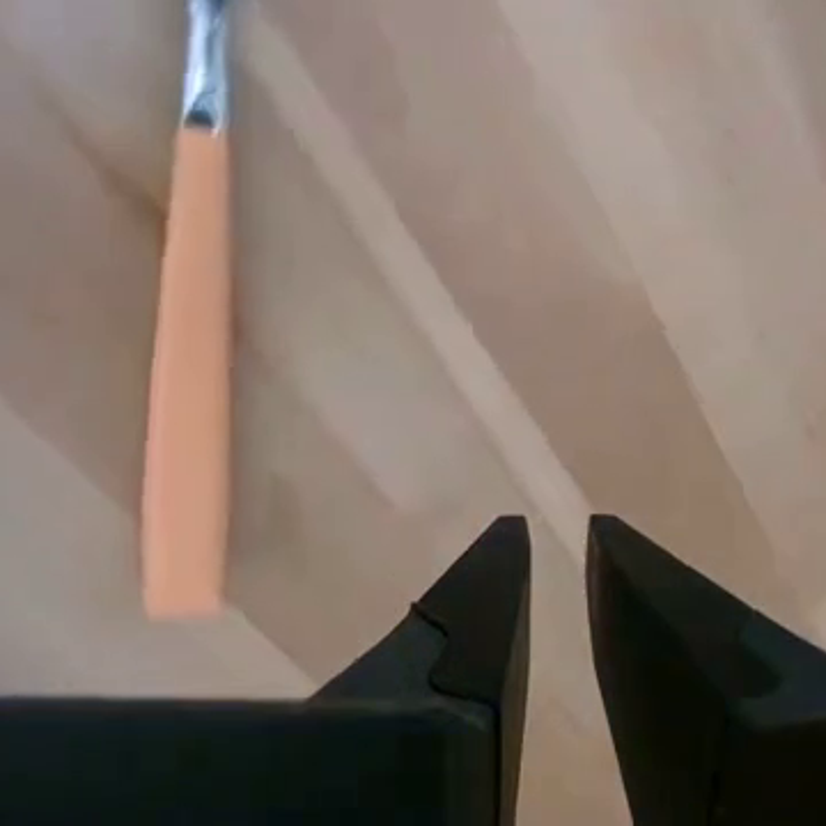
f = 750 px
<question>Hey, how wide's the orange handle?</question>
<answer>1.7 centimetres</answer>
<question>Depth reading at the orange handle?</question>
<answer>18.1 centimetres</answer>
